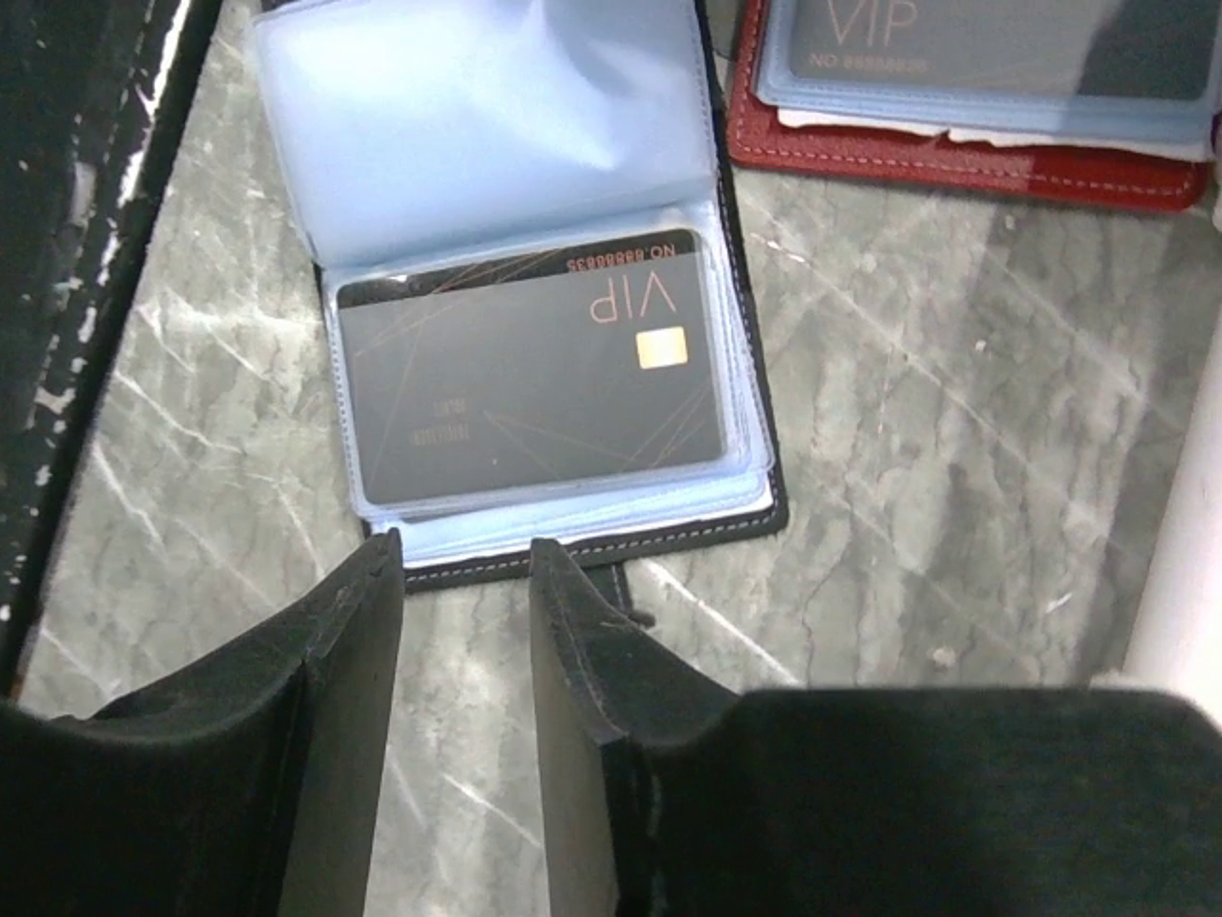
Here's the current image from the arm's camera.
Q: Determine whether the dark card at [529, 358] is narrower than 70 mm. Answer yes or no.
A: yes
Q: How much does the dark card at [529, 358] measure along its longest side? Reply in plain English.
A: Based on the photo, the length of the dark card at [529, 358] is estimated at 86 mm.
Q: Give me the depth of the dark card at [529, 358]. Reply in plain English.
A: The distance from the camera to the dark card at [529, 358] is 196 mm.
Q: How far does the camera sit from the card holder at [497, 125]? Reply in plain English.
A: The z-distance from the camera to the card holder at [497, 125] is 194 mm.
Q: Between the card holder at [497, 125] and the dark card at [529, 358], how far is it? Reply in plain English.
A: From the dark card at [529, 358] to the card holder at [497, 125] it is 55 mm.
